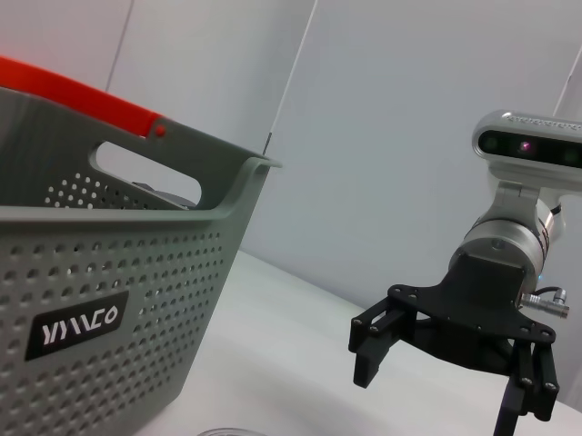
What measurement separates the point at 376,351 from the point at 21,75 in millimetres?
357

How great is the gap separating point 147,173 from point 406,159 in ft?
1.284

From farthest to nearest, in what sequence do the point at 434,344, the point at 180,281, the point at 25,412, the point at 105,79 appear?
the point at 105,79 > the point at 434,344 > the point at 180,281 > the point at 25,412

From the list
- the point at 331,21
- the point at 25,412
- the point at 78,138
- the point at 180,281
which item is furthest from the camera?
the point at 331,21

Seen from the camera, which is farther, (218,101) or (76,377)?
(218,101)

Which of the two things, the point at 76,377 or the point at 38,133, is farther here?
the point at 38,133

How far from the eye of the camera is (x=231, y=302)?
659 millimetres

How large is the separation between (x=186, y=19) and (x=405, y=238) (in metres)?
0.451

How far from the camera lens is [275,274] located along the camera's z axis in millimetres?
853

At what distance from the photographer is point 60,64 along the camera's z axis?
0.507m

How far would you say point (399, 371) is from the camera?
0.633 metres

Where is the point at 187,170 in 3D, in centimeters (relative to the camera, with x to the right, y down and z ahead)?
(-7.7, -4.1, 44.1)

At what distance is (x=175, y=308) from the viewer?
332mm

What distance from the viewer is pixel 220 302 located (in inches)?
25.46

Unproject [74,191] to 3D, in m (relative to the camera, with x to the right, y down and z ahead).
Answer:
(-0.180, -0.026, 0.475)

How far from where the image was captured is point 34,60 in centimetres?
48.1

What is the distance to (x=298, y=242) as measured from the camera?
0.910 m

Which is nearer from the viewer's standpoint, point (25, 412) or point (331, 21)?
point (25, 412)

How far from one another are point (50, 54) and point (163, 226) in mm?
298

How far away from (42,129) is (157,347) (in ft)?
0.813

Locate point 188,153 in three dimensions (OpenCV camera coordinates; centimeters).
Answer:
(-7.7, -5.4, 44.1)

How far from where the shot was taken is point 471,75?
0.816 m

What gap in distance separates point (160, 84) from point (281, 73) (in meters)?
0.293
